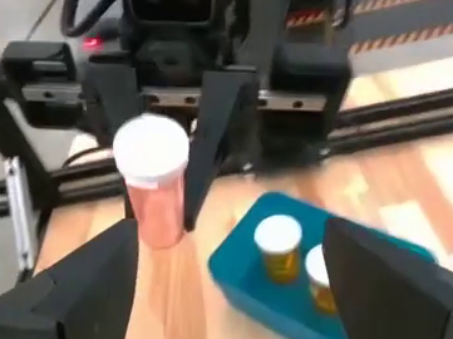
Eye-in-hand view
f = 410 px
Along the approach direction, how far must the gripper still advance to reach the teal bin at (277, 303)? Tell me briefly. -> 25.0 centimeters ahead.
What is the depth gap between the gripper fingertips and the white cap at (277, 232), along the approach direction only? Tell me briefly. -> About 28.0 centimeters along the axis.
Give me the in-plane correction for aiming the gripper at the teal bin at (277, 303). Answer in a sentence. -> Jog 7.6 centimeters right and 22.7 centimeters down.
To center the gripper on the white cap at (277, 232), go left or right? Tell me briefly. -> Right, I think.
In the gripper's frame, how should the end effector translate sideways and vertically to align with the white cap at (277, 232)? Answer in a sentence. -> It's 7.7 centimeters right and 16.1 centimeters down in the gripper's frame.
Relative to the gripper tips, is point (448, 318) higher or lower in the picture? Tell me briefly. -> Point (448, 318) is lower in the picture.
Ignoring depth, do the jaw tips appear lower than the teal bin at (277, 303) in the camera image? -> No.
